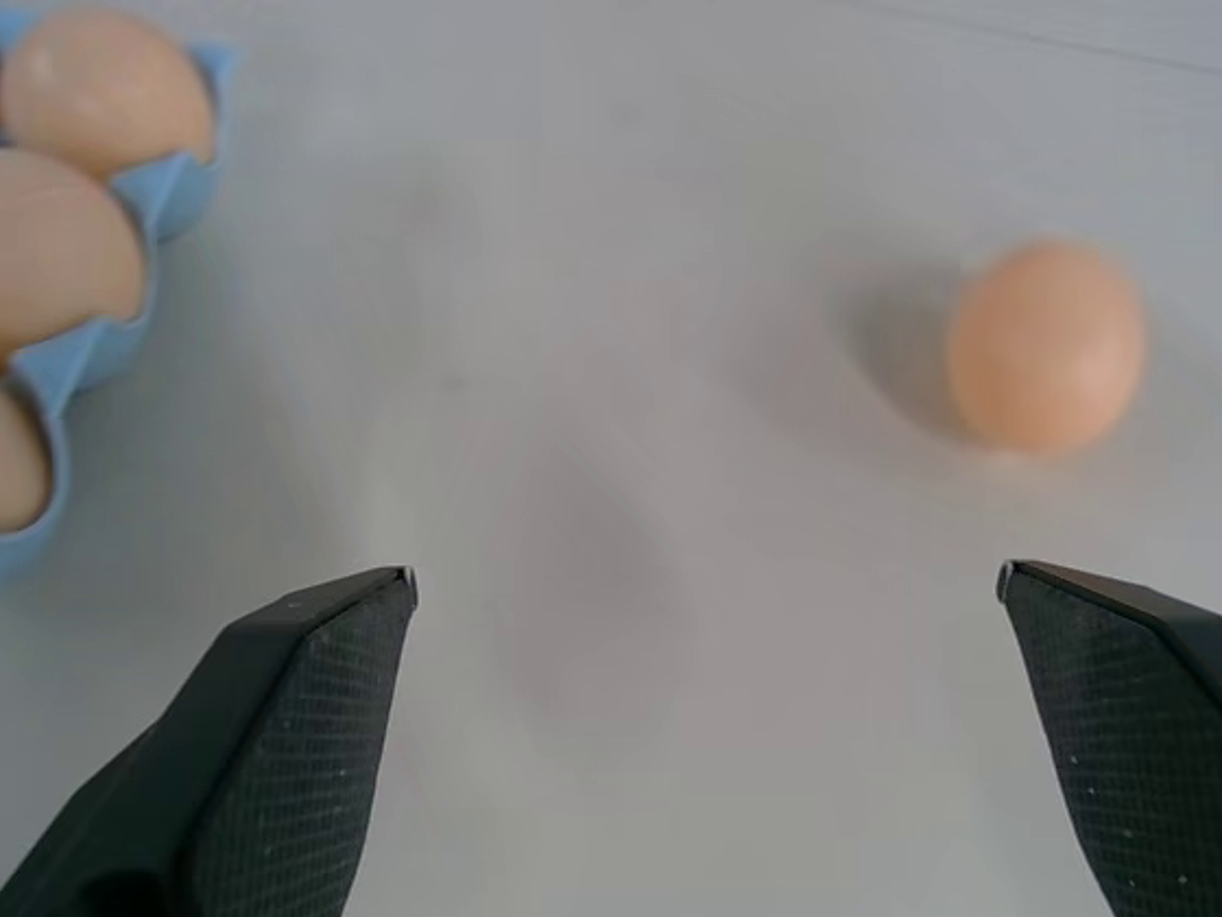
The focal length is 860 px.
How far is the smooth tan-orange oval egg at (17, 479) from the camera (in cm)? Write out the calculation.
Actual size: about 2.5 cm
Edge pixels: (17, 402), (17, 529)
Size in the image = 529 - 402 = 127 px
Distance from the camera = focal length * actual size / size in the image = 860 * 2.5 / 127 = 16.9 cm
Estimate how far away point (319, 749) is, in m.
0.07
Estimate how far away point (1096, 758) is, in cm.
8.3
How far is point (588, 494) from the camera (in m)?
0.19
